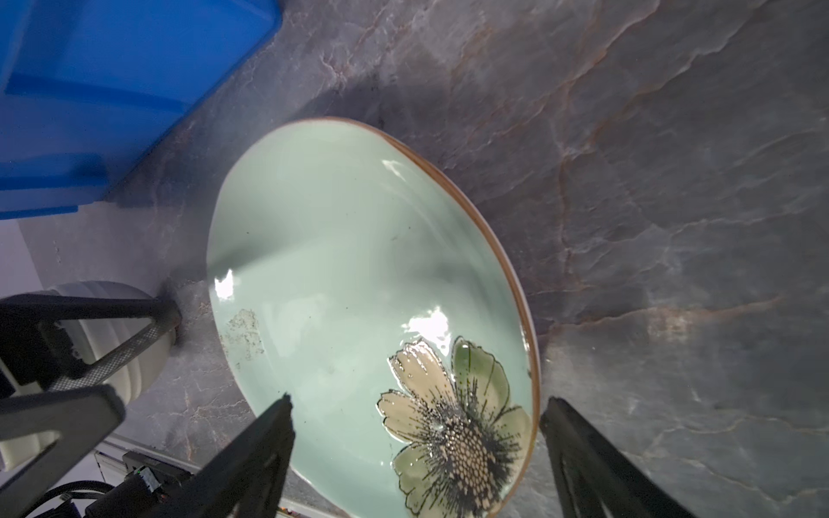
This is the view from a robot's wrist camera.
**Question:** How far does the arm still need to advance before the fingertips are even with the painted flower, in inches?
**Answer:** 0.6 in.

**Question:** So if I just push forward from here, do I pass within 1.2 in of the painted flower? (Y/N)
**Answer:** N.

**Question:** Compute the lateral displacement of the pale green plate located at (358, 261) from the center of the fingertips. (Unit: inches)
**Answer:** 1.1 in left.

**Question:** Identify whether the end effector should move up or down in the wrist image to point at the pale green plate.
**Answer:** Up.

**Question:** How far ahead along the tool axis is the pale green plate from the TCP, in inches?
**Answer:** 2.6 in.

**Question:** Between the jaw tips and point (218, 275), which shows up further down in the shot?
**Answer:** The jaw tips.

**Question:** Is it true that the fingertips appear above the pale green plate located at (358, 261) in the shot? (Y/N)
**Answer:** N.

